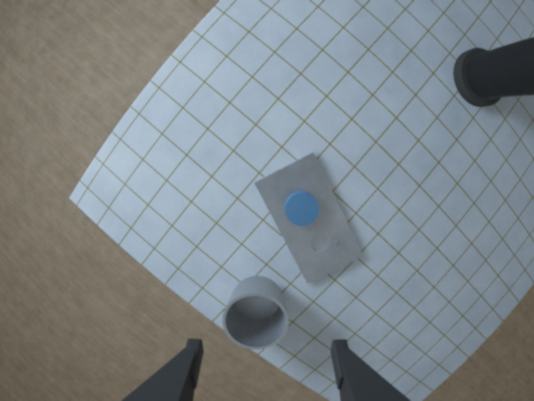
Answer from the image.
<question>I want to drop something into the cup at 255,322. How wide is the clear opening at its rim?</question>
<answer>78 mm</answer>
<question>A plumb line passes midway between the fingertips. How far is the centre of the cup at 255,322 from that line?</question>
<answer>137 mm</answer>
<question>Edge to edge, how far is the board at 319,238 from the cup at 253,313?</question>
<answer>38 mm</answer>
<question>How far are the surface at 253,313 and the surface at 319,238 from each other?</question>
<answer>152 mm</answer>
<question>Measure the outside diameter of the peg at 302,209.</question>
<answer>45 mm</answer>
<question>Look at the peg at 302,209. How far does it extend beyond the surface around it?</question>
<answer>15 mm</answer>
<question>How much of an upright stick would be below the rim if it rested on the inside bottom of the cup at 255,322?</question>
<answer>69 mm</answer>
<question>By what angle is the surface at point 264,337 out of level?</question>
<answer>87 degrees</answer>
